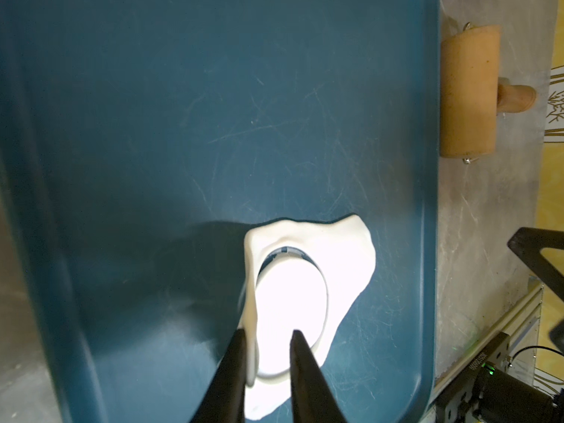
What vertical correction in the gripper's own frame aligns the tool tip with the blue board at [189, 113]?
Up by 7.0 centimeters
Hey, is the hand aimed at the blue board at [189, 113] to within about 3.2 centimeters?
No
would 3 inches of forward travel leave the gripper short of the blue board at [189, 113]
No
